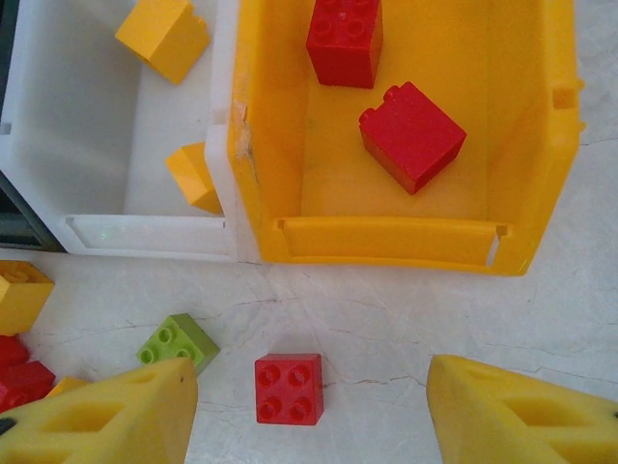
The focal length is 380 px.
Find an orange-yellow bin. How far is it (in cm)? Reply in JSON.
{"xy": [494, 62], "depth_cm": 18.7}
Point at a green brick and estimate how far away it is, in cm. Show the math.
Pixel: (179, 337)
Endpoints: (156, 331), (202, 370)
Apparent size = sqrt((202 - 156)^2 + (370 - 331)^2) = 60 px
True size: about 3.3 cm
Distance from the camera = focal length * true size / apparent size = 380 * 3.3 / 60 = 20.9 cm
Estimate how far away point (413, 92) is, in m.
0.178
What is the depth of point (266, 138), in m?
0.160
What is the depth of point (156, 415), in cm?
7.2
